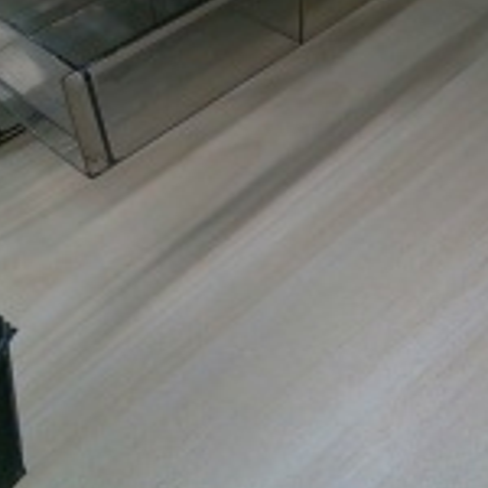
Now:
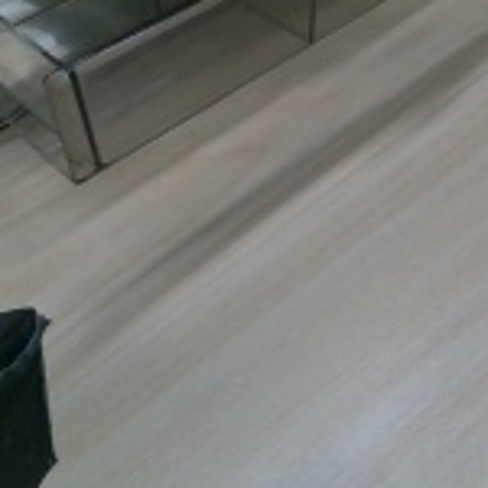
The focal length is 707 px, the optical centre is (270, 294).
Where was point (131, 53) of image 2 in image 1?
[139, 55]
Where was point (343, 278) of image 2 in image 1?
[341, 258]
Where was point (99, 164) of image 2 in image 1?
[111, 160]
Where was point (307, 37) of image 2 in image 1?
[297, 38]
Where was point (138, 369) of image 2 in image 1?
[154, 349]
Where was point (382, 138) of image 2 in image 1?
[371, 130]
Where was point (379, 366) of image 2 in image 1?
[378, 335]
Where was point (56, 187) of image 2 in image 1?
[70, 185]
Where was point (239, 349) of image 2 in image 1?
[248, 327]
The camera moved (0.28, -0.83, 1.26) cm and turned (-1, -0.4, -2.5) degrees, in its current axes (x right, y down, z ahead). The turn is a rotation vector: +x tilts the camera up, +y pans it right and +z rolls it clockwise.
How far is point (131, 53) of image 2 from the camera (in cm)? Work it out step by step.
Same point in image 1: (139, 55)
Lens distortion: small
Without the rotation = (139, 55) rotated by (1, 0.4, 2.5) degrees = (154, 36)
Disparity in x = 154 - 131 = 23 px
Pixels from centre = 154 - 270 = -116 px
Depth = (focal length * move right - pixels from centre * move ahead) / disparity = (707 * 0.28 - (-116) * 1.26) / 23 = (197.96 - (-146.16)) / 23 = 344.12 / 23 = 15.0 cm
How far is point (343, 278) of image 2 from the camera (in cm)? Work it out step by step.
Same point in image 1: (341, 258)
Lens distortion: small
Without the rotation = (341, 258) rotated by (1, 0.4, 2.5) degrees = (348, 249)
Disparity in y = 249 - 278 = -29 px
Pixels from centre = 249 - 294 = -45 px
Depth = (focal length * move down - pixels from centre * move ahead) / disparity = (707 * (-0.83) - (-45) * 1.26) / (-29) = (-586.81 - (-56.7)) / (-29) = -530.11 / (-29) = 18.3 cm
